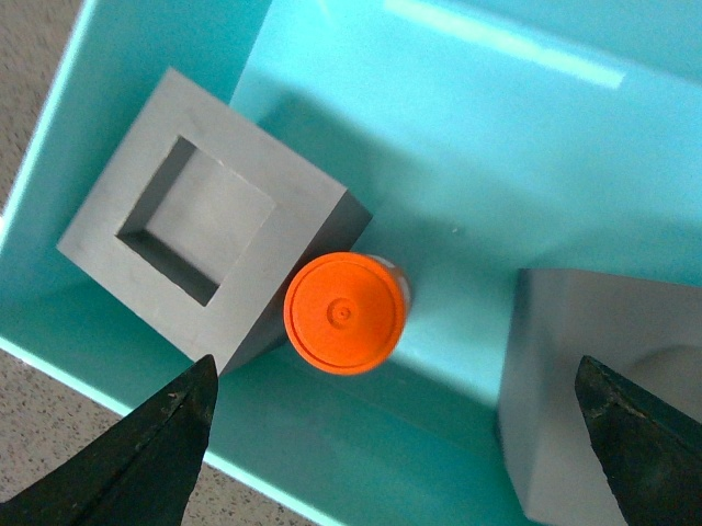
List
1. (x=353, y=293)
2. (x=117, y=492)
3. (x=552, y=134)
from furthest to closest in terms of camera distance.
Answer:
(x=552, y=134) > (x=353, y=293) > (x=117, y=492)

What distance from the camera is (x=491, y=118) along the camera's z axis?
23.1 cm

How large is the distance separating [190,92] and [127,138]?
0.108ft

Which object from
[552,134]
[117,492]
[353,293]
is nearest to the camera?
[117,492]

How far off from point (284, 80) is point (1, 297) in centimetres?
17.5

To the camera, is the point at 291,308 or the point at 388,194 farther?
the point at 388,194

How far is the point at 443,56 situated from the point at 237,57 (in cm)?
11.6

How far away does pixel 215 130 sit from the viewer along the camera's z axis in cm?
17.4

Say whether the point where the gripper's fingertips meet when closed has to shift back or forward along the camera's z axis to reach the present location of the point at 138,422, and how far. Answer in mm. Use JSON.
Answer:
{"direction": "back", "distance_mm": 26}

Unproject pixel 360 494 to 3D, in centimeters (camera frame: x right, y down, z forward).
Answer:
(0.3, 8.4, 16.1)

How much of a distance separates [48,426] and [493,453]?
0.278m

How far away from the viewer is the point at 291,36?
0.820ft

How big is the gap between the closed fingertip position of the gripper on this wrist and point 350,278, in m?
0.065

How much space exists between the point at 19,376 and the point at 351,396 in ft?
0.744

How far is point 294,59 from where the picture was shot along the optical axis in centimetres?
25.0

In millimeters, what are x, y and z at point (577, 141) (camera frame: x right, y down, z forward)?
(117, -65, 224)

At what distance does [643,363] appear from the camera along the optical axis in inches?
5.82

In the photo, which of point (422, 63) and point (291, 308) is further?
point (422, 63)

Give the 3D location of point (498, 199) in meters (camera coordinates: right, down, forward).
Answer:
(0.077, -0.036, 0.230)

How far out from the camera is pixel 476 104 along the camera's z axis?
0.762ft

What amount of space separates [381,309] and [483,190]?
108mm

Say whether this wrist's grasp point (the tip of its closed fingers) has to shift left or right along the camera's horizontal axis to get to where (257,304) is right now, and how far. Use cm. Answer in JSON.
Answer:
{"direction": "left", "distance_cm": 4.4}

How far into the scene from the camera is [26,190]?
0.541 feet

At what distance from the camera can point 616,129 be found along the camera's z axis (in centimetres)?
22.1

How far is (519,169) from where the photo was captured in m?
0.229

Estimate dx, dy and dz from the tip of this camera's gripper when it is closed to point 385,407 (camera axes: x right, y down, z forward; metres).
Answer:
(0.010, 0.053, 0.135)
